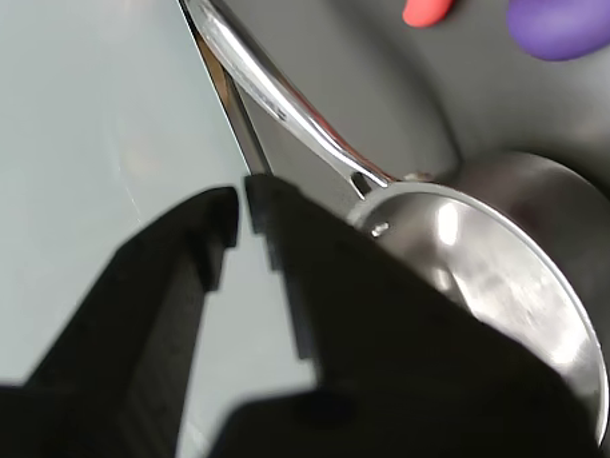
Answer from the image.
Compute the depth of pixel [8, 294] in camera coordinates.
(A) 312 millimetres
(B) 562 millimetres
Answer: B
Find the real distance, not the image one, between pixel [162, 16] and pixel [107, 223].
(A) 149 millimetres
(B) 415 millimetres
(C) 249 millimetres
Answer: C
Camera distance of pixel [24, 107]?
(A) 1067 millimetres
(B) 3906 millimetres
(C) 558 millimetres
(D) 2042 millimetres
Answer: C
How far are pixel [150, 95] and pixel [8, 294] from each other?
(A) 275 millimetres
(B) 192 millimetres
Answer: A
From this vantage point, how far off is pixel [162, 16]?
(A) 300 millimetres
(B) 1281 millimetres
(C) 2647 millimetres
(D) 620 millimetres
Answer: D
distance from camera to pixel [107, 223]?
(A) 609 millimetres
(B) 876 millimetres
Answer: A
